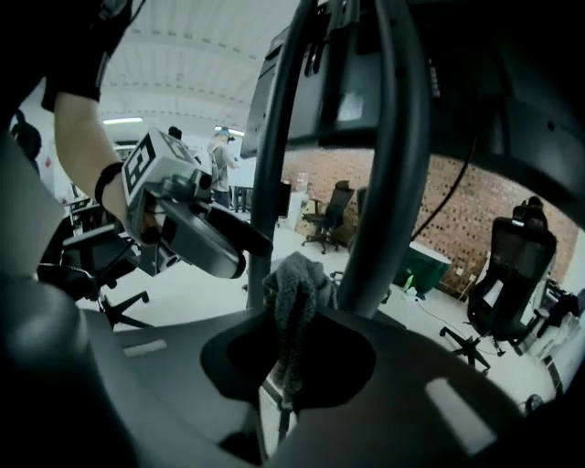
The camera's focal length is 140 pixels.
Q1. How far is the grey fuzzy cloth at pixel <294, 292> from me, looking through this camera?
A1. 0.3 ft

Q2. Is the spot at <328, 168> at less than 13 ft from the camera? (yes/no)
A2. yes

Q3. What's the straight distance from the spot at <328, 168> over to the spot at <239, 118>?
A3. 10.3 ft

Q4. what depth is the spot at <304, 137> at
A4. 0.9 ft

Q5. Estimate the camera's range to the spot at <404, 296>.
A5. 4.4 ft

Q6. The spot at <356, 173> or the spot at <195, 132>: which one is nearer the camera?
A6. the spot at <356, 173>

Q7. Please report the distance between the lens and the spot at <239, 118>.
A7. 10.7 ft

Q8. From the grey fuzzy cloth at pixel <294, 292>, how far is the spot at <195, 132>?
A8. 18.5 ft

